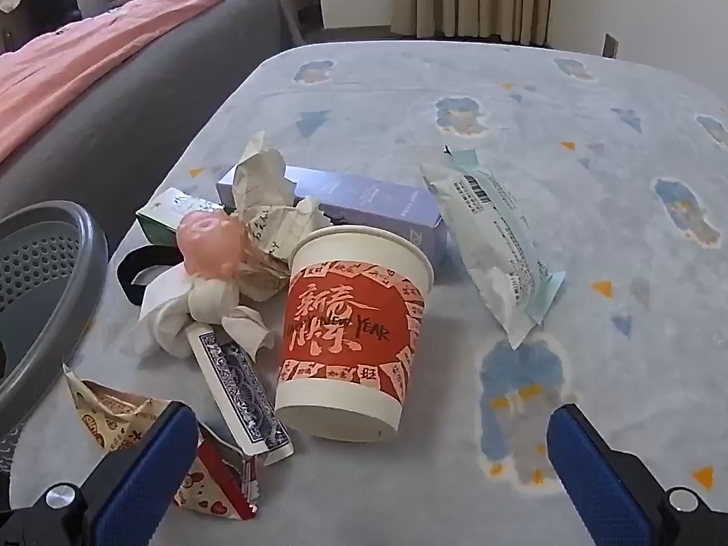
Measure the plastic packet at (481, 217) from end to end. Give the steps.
Physical span ≈ 10.4 cm
Edges: (446, 159), (543, 318)
Span in the image = √((543 − 446)² + (318 − 159)²) = 186 px
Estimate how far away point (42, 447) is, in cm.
19.1
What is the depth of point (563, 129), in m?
0.378
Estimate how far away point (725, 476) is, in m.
0.157
